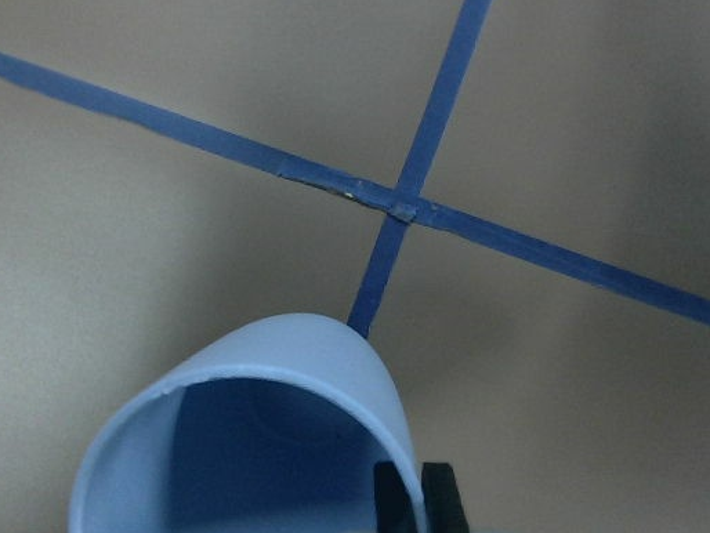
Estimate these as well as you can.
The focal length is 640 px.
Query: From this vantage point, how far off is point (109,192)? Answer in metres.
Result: 0.248 m
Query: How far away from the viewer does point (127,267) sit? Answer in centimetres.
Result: 25.0 cm
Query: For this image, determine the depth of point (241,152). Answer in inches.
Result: 9.8 in
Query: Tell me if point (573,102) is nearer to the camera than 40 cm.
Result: yes
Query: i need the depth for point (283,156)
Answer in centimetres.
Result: 25.1 cm
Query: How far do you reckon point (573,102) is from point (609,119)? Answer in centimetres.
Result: 1.6 cm
